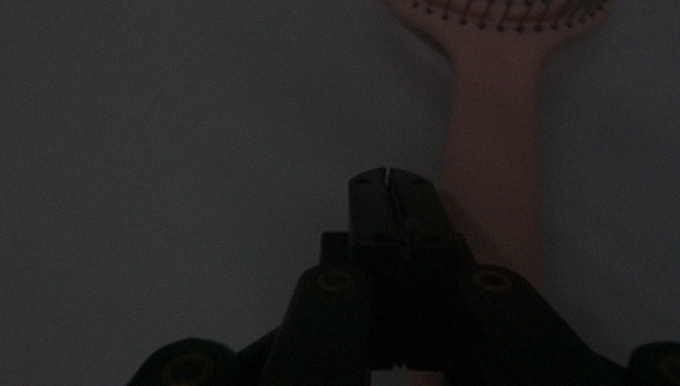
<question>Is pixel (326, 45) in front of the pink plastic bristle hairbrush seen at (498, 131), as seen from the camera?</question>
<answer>no</answer>
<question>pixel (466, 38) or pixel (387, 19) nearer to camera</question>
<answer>pixel (466, 38)</answer>
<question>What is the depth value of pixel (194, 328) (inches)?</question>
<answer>4.7in</answer>
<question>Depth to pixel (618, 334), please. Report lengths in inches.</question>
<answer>4.4in</answer>
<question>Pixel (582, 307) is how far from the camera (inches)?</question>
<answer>4.5in</answer>
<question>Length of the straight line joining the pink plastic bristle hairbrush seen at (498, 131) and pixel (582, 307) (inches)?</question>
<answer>2.1in</answer>
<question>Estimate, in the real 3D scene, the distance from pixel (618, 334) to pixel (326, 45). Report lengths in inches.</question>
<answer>4.4in</answer>
